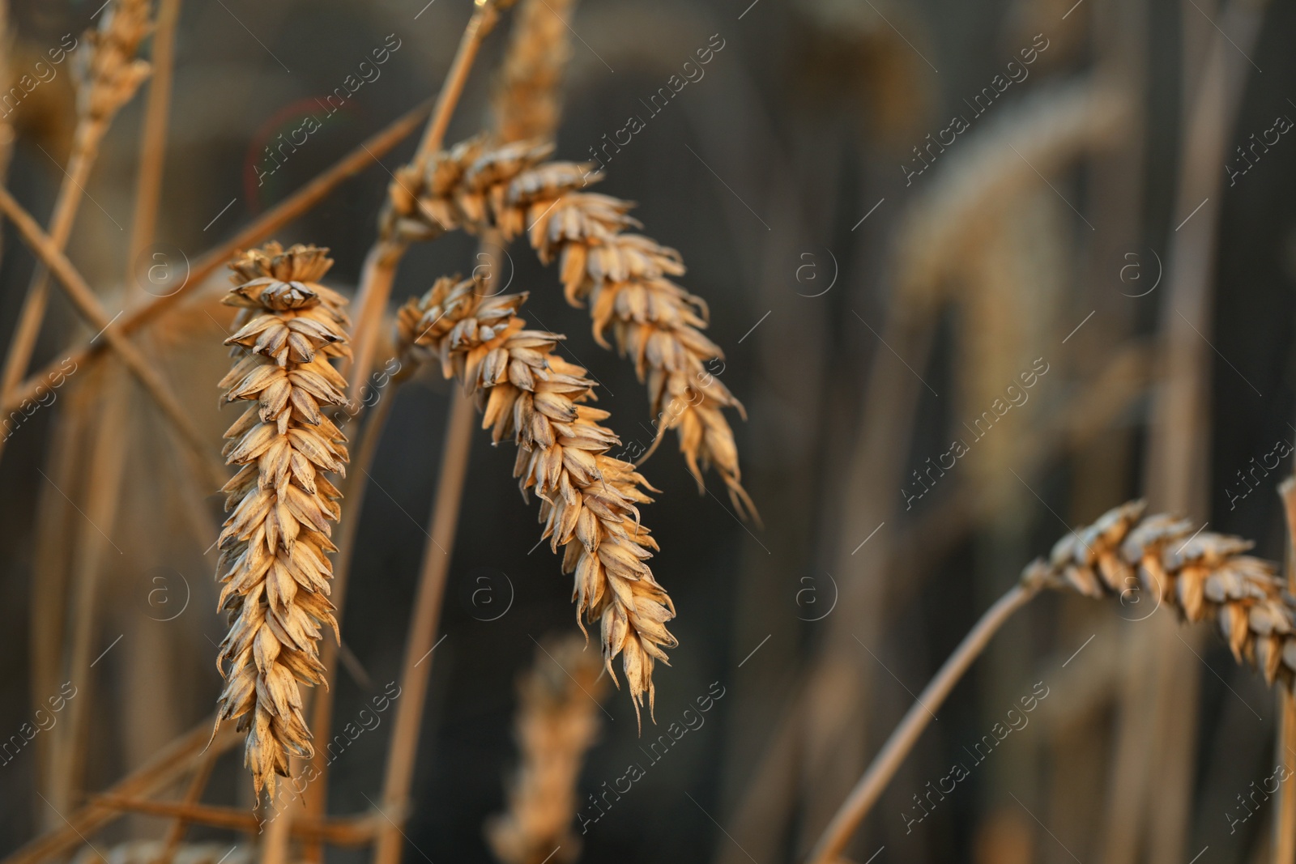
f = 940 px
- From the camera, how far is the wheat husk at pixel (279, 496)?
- 14.6cm
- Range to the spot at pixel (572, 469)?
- 15.7cm
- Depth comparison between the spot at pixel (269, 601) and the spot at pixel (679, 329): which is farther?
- the spot at pixel (679, 329)
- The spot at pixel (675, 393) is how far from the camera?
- 17.7cm
